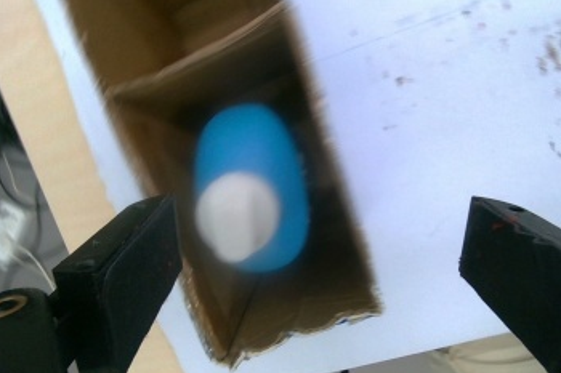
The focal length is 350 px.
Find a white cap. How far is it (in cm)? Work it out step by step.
Pixel: (239, 205)
Endpoints: (205, 242), (270, 185)
Apparent span = sqrt((270 - 205)^2 + (242 - 185)^2) = 86 px
Real span ≈ 4.0 cm
Depth = focal length * real span / apparent span = 350 * 4.0 / 86 = 16.3 cm
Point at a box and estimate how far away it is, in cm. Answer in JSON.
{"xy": [180, 32], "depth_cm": 32.0}
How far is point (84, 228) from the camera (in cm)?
37.4
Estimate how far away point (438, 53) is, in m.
0.299
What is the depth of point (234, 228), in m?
0.154
